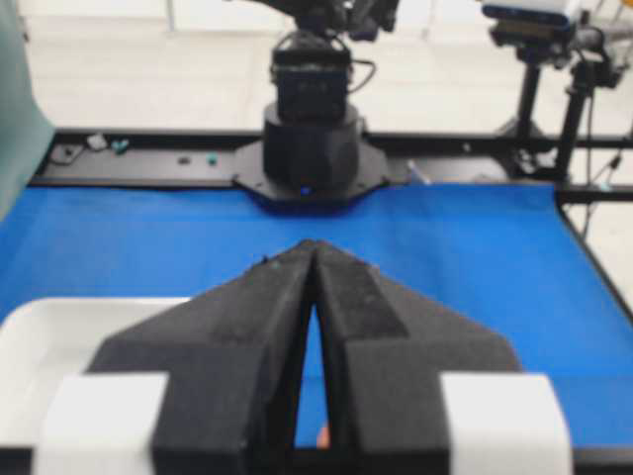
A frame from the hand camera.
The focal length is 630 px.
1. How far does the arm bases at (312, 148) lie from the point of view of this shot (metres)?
about 0.749 m
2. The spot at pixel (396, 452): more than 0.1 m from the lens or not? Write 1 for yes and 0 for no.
0
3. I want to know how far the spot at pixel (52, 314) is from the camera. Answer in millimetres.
about 533 mm
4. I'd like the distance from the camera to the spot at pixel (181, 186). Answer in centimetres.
about 80.3 cm
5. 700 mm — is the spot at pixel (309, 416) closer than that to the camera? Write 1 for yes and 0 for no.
1
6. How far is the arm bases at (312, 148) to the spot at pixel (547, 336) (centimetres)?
about 33.7 cm
